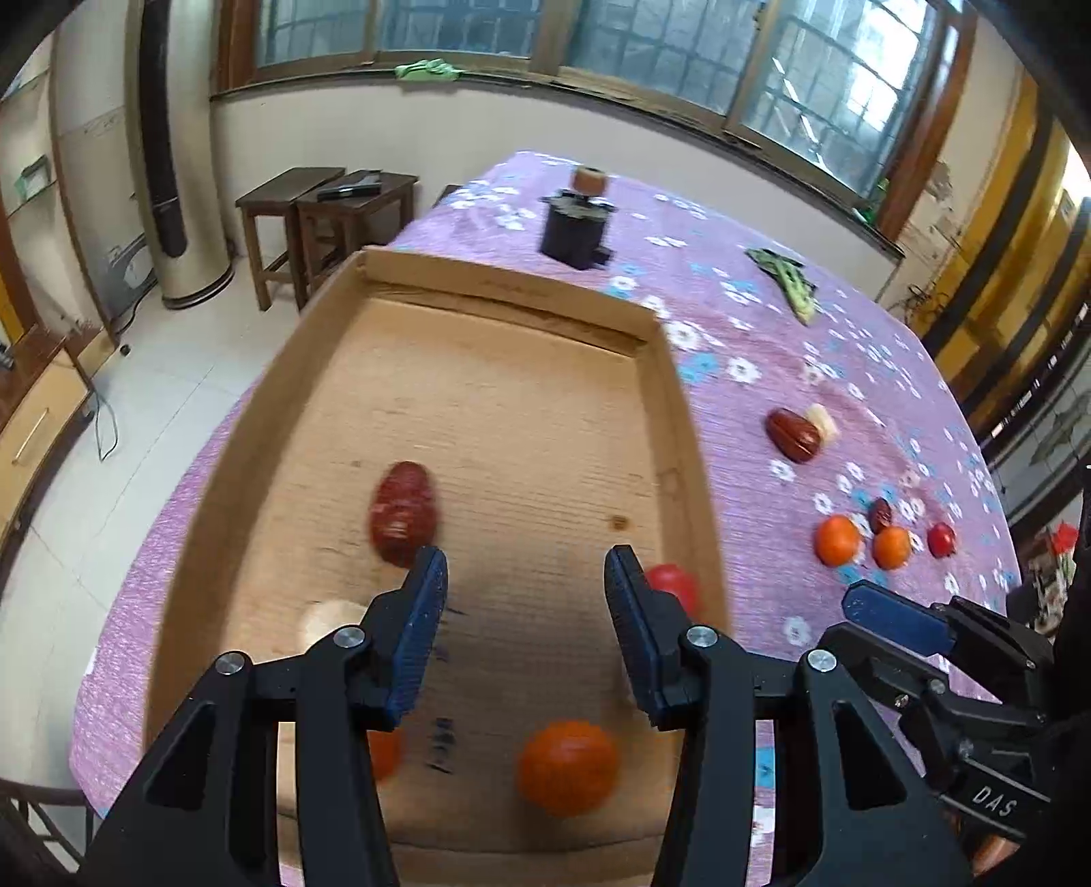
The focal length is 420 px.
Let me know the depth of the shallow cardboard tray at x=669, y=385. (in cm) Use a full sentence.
The camera sees the shallow cardboard tray at x=669, y=385 at a depth of 23.7 cm.
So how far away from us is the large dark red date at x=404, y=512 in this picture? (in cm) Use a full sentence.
Along the camera's viewing axis, the large dark red date at x=404, y=512 is 15.2 cm out.
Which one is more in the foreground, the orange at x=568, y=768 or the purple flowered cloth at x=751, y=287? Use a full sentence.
Of the two, the orange at x=568, y=768 and the purple flowered cloth at x=751, y=287, the one nearest the camera is the orange.
